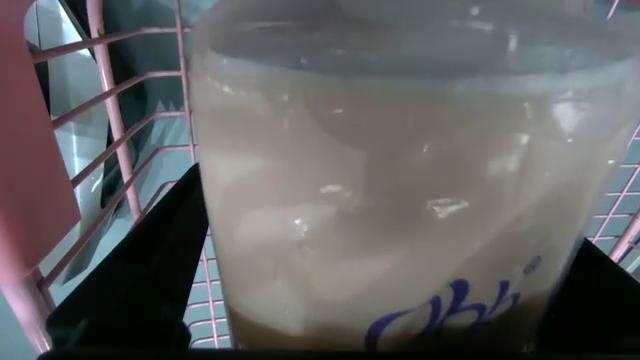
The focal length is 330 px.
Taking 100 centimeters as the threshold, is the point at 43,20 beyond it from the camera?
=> No
